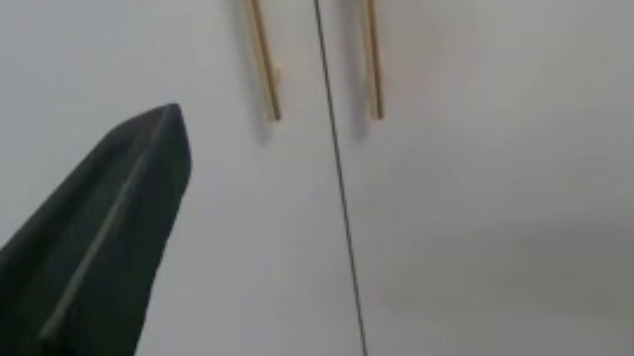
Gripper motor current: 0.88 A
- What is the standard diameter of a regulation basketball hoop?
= 18 inches (about 46 cm)
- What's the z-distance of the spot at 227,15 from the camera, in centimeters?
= 55.8
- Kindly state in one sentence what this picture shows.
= The picture shows a close view of what appears to be a pair of closed, pale cabinet doors with gold-coloured bar handles, with a dark gripper finger at the lower left.
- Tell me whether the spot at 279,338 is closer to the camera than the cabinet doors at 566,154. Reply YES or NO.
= NO
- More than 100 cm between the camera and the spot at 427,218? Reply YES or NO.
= NO
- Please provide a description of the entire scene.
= Two plain, pale panels that resemble cabinet doors meet at a thin, dark, slightly slanted seam. A slender gold-coloured handle is mounted on each side of the seam near the top of the view. A dark, tapered shape, probably a finger of the gripper, extends into the view from the lower left.
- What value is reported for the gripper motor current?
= 0.88 A
